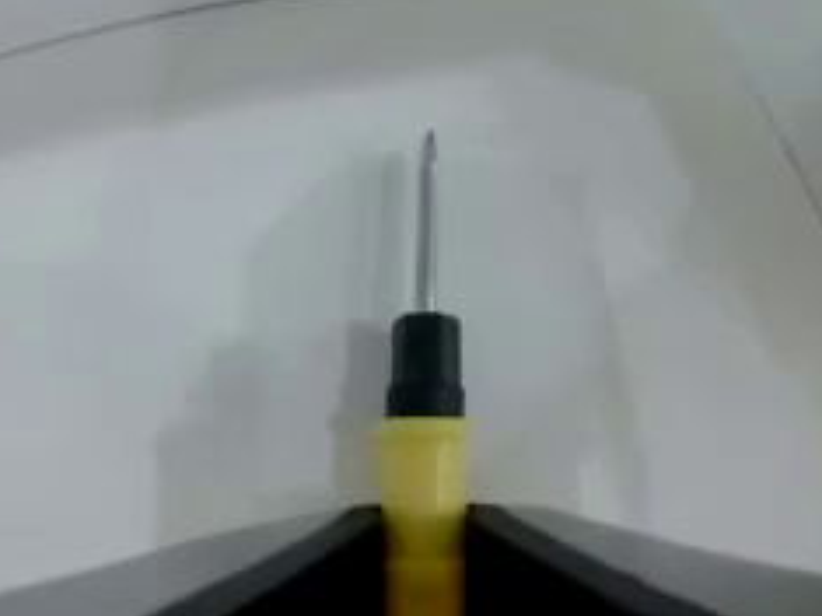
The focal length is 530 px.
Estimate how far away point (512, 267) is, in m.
0.128
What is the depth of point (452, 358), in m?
0.106
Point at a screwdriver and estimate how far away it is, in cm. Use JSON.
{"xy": [424, 407], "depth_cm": 10.2}
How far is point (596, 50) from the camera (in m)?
0.159
